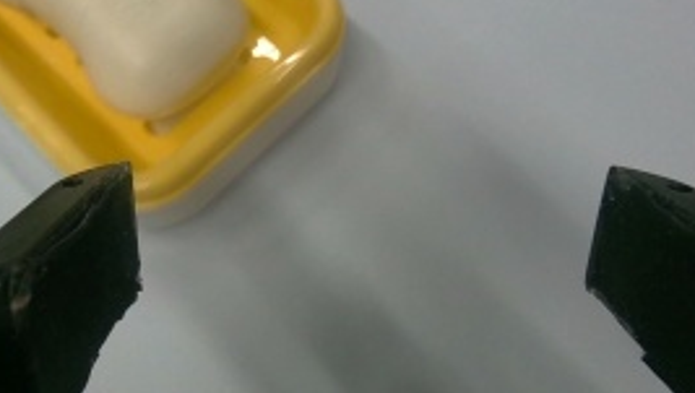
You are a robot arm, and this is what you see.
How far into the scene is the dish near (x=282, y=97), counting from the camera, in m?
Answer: 0.158m
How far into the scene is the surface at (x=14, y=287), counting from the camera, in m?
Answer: 0.061m
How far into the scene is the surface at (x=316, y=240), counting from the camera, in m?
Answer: 0.179m
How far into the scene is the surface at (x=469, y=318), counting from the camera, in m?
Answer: 0.175m
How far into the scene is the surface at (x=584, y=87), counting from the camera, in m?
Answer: 0.203m
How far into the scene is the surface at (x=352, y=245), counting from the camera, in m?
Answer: 0.179m
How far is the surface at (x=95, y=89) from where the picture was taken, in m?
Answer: 0.158m
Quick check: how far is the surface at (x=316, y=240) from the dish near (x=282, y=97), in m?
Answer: 0.048m
